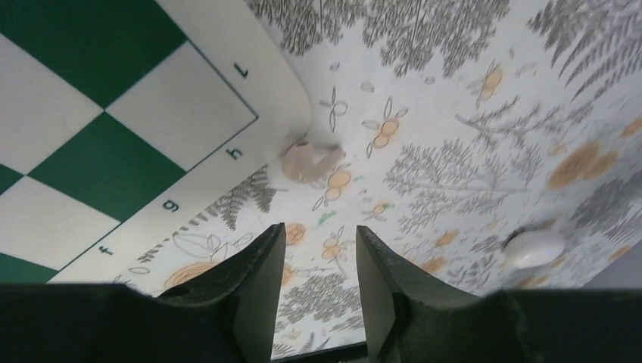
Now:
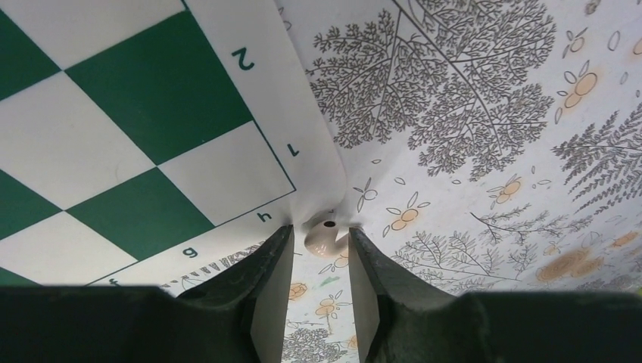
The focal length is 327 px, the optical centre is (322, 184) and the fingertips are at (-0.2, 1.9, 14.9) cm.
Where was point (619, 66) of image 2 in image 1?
out of view
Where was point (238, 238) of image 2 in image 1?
[216, 182]
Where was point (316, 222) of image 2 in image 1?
[288, 149]
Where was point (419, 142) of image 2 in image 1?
[375, 37]
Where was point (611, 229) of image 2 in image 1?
[616, 115]
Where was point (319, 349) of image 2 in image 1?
[338, 298]
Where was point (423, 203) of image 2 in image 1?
[400, 111]
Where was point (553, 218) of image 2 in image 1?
[549, 110]
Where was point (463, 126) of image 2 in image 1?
[419, 10]
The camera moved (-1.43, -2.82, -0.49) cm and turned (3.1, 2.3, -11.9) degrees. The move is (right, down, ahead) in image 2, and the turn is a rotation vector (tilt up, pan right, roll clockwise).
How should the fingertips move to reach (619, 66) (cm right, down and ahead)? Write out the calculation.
Same point in image 1: out of view, so can't triangulate
Depth by eye ~ 13.8 cm
Right of the camera ~ 12.7 cm
Down from the camera ~ -5.1 cm
From the fingertips = (right, down, depth) - fingertips = (12.7, -5.1, 13.8) - (-0.2, 1.9, 14.9) = (12.9, -7.0, -1.1) cm
Between the fingers? no
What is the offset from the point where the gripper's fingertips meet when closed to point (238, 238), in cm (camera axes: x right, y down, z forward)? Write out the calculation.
Same point in image 1: (216, 182)
Lens distortion: small
With the camera's turn undone = (216, 182) rotated by (-3.1, -2.3, 11.9) degrees = (202, 176)
Disparity in y = 176 - 238 = -62 px
Pixels from centre = 176 - 184 = -8 px
Depth = (focal length * move down - pixels from centre * move ahead) / disparity = (327 * (-2.82) - (-8) * (-0.49)) / (-62) = (-922.14 - 3.92) / (-62) = -926.06 / (-62) = 14.9 cm
Right of the camera = (x - centre x) * depth / focal length = (238 - 322) * 14.9 / 327 = -3.8 cm
Down from the camera = (y - centre y) * depth / focal length = (238 - 184) * 14.9 / 327 = 2.5 cm
From the fingertips = (right, down, depth) - fingertips = (-3.8, 2.5, 14.9) - (-0.2, 1.9, 14.9) = (-3.6, 0.6, 0.0) cm
Between the fingers? maybe
